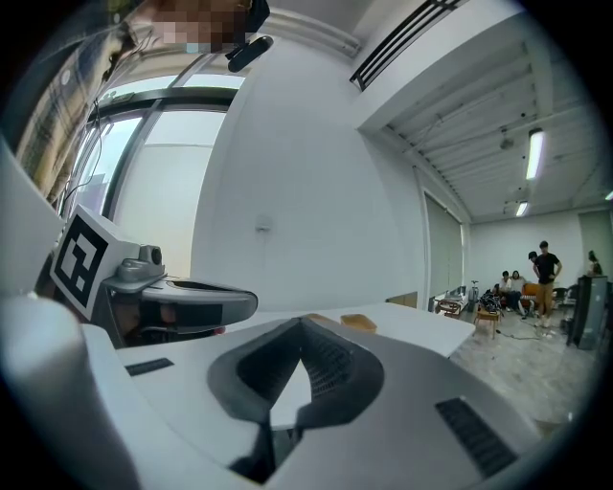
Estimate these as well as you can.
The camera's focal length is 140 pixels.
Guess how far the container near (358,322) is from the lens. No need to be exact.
572 mm
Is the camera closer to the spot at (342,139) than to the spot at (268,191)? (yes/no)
No
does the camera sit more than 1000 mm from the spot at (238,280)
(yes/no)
No
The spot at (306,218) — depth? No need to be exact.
924 mm
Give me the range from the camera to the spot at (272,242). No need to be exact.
829 mm
